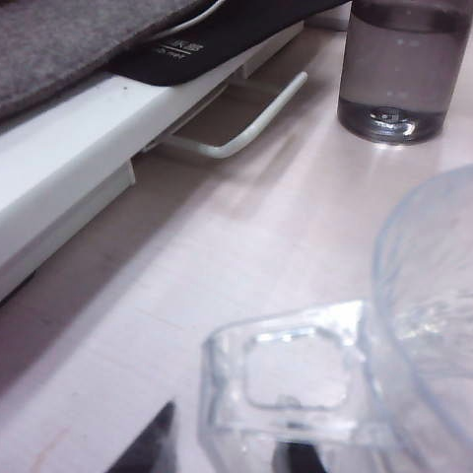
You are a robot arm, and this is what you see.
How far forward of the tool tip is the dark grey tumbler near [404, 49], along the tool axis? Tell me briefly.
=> 20.8 centimeters.
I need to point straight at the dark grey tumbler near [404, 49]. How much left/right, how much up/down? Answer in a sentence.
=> Shift it 8.3 centimeters right and 4.9 centimeters up.
